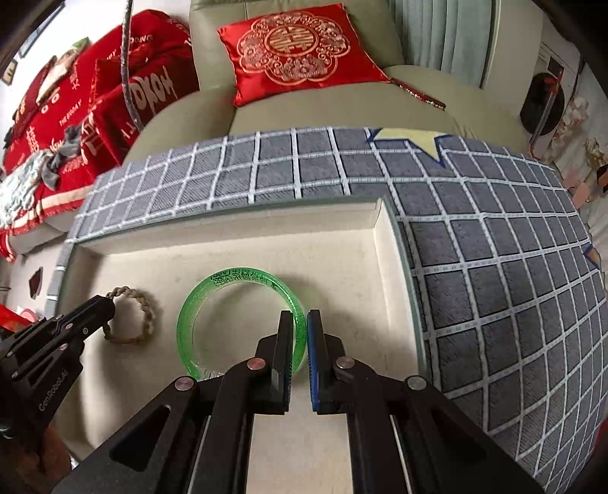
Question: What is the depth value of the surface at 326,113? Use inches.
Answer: about 15.7 inches

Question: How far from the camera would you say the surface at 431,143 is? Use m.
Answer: about 0.200 metres

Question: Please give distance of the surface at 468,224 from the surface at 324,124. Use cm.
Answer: about 33.3 centimetres

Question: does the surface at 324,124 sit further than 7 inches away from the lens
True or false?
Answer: true

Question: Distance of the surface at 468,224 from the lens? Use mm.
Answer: about 153 millimetres

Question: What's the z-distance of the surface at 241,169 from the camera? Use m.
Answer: about 0.209 metres

